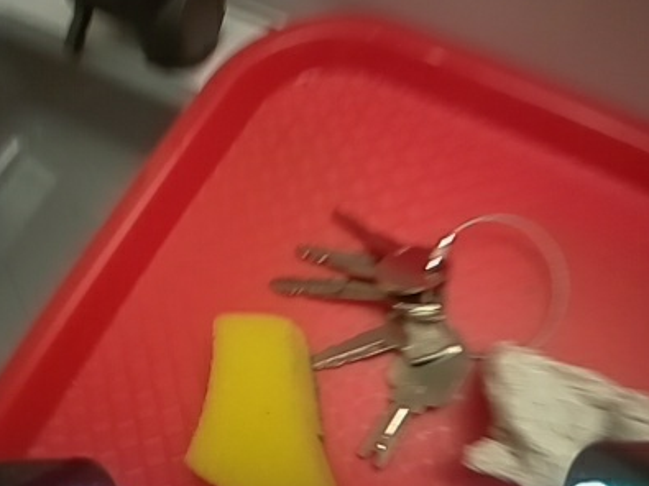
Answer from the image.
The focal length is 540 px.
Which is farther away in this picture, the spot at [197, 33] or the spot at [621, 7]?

The spot at [197, 33] is the more distant one.

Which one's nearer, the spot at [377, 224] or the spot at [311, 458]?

The spot at [311, 458] is the nearer one.

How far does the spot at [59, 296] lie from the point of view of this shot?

About 19 centimetres.

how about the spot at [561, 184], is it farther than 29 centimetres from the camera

nope

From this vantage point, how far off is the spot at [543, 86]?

About 22 centimetres from the camera.

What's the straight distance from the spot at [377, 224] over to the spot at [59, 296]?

It comes to 12 centimetres.

